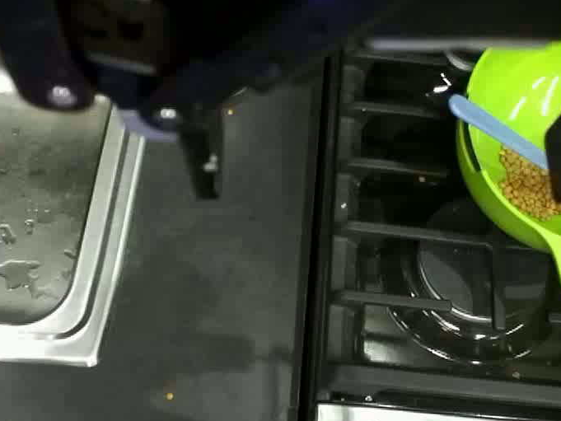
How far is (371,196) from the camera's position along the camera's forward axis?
1.176 feet

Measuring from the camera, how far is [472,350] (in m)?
0.33

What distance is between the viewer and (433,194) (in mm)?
358

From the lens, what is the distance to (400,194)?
1.177 ft

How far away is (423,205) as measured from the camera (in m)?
0.36

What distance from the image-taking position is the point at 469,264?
0.33 m

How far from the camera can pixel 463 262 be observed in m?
0.33

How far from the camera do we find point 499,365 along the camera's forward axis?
1.063ft
